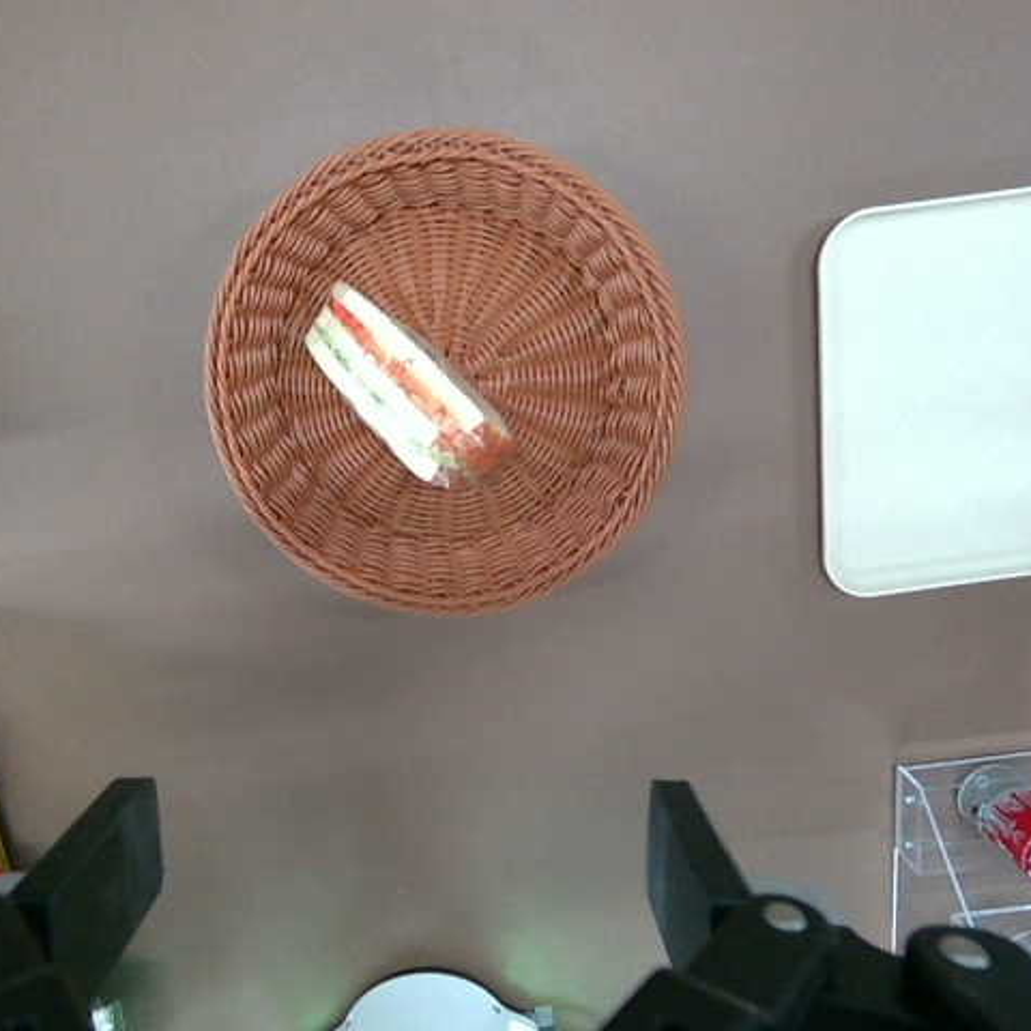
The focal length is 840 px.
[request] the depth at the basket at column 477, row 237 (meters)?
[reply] about 0.525 meters
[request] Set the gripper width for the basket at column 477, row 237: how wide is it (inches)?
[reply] about 11.4 inches
